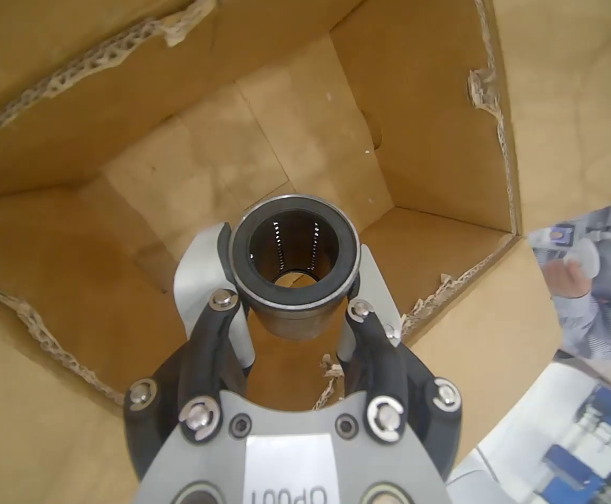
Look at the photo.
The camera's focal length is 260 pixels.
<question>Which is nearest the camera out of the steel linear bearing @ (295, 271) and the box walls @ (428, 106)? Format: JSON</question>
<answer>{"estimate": "steel linear bearing"}</answer>
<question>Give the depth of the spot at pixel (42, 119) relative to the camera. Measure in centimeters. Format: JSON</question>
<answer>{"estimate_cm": 9}</answer>
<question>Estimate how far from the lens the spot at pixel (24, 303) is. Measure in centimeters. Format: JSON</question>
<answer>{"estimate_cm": 10}</answer>
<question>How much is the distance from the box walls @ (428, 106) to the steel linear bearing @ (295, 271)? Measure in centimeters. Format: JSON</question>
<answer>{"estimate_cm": 18}</answer>
